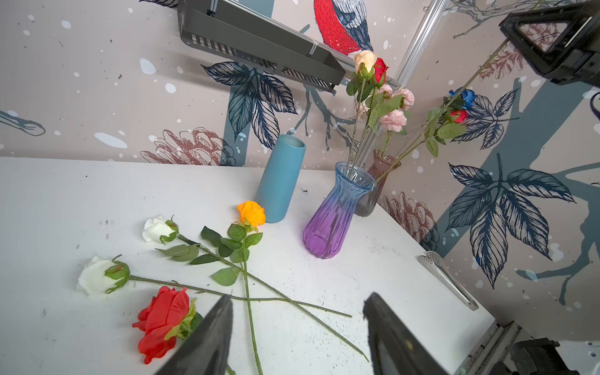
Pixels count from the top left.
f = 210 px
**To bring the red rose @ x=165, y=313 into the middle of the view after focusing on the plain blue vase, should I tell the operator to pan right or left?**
left

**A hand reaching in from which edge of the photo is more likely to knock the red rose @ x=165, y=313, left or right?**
left

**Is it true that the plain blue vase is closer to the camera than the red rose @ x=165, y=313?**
no

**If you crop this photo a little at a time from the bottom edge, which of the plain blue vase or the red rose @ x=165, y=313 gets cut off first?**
the red rose

